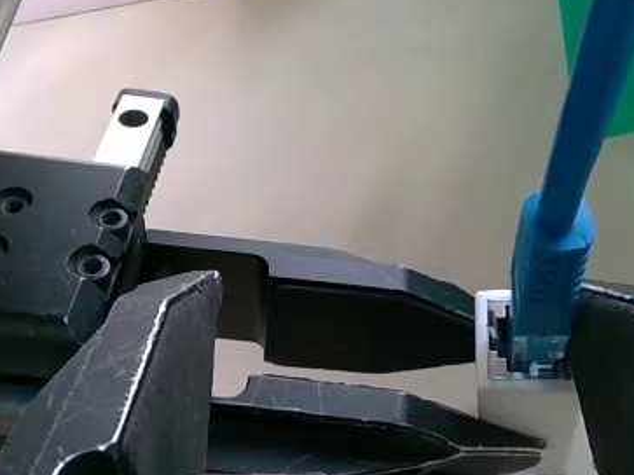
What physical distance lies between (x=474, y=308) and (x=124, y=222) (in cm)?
6.3

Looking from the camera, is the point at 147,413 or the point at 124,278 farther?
the point at 124,278

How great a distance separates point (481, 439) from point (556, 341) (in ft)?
0.08

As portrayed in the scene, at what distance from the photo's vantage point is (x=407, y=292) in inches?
4.72

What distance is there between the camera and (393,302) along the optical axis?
0.12m

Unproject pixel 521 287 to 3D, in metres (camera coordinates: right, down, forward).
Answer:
(0.027, 0.007, 0.091)

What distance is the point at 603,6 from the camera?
0.07m

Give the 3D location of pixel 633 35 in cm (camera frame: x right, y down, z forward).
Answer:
(3.0, -1.9, 6.6)

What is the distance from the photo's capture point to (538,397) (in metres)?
0.11

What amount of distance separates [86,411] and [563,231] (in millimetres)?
56

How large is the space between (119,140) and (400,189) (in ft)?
0.31

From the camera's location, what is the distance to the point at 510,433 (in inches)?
4.49

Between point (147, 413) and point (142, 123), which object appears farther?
point (142, 123)

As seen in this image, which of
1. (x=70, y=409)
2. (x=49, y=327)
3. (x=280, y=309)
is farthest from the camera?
(x=280, y=309)

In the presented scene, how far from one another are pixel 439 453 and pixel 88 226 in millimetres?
67

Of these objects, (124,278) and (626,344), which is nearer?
(626,344)

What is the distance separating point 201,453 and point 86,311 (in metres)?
0.03

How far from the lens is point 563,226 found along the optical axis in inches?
3.17

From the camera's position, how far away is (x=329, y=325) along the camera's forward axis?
0.13 metres

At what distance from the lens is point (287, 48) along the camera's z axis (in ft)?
0.95

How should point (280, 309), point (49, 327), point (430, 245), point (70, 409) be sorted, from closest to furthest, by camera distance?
point (70, 409) → point (49, 327) → point (280, 309) → point (430, 245)

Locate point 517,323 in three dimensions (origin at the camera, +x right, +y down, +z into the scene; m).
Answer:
(0.029, 0.013, 0.098)

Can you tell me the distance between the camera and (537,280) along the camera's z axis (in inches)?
3.42
